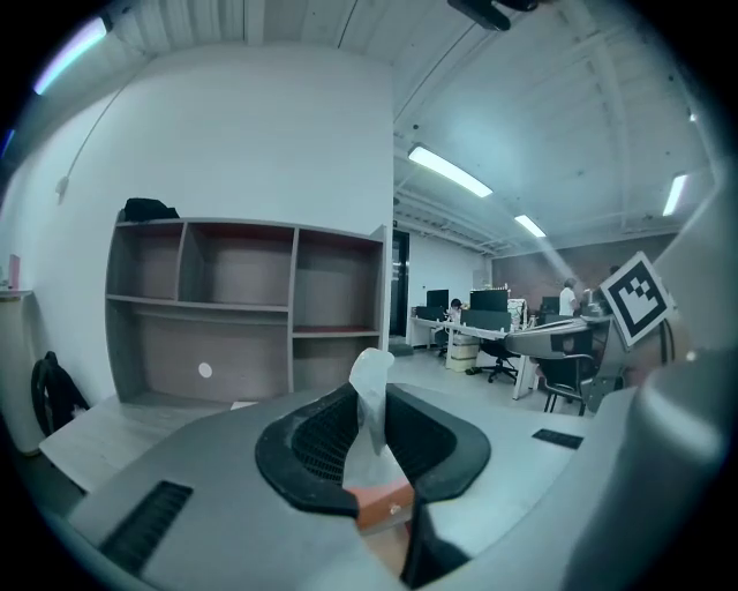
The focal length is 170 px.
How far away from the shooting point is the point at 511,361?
2168 millimetres

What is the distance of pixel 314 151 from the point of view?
1.779 ft

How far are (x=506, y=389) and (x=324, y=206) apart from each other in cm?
273.2

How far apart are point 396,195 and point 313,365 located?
2601mm

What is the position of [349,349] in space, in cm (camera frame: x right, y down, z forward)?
(-6.0, 19.0, 60.0)

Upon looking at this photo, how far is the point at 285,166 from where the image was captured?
0.51 metres

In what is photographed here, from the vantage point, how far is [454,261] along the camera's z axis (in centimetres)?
410.7

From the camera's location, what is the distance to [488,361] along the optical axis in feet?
8.13

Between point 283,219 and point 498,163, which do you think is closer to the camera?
point 283,219

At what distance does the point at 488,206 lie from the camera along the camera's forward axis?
8.044 ft

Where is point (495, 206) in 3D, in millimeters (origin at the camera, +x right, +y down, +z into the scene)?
(1996, -1400, 2162)

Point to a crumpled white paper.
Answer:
(369,379)

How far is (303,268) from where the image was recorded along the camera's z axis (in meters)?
0.54

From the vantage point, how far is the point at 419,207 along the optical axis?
2.60 metres

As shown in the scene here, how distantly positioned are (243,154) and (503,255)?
569.0cm

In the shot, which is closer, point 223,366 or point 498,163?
point 223,366

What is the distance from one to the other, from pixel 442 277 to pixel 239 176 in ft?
13.68

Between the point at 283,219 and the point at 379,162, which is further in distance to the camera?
the point at 379,162
